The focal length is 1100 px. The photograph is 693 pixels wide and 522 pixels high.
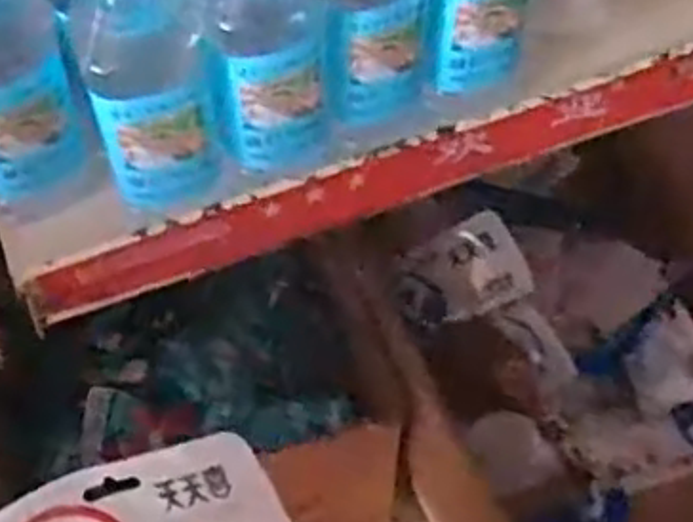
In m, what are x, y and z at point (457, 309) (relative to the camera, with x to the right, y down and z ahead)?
(0.079, 0.035, 0.801)

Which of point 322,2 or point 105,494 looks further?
point 322,2

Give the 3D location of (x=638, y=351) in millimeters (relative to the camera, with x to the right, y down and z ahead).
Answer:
(214, 66, 835)

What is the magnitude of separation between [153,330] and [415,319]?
0.196 meters

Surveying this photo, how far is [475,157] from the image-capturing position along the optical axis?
60.3 cm

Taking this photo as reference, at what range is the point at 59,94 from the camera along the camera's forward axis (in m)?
0.513

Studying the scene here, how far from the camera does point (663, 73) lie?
23.77 inches

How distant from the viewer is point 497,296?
79.5cm

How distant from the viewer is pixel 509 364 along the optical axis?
790 millimetres

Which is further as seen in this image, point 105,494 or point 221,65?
point 221,65

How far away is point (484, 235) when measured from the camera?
79.1cm

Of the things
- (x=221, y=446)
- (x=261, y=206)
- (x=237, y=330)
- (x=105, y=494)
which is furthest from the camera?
(x=237, y=330)

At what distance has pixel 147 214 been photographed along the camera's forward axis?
0.542 metres

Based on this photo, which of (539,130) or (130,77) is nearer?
(130,77)

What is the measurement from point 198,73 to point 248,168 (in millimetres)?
70

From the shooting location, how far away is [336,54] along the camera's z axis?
1.700ft

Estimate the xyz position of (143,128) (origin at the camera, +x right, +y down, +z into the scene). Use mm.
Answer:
(-93, -61, 498)

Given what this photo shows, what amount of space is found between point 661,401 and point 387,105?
38.1cm

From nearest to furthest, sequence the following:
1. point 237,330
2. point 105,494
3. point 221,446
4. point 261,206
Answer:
point 105,494
point 221,446
point 261,206
point 237,330

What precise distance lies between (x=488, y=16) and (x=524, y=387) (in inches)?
12.74

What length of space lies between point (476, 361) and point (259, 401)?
162mm

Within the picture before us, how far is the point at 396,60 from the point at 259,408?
0.358 m

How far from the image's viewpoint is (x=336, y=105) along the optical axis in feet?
1.775
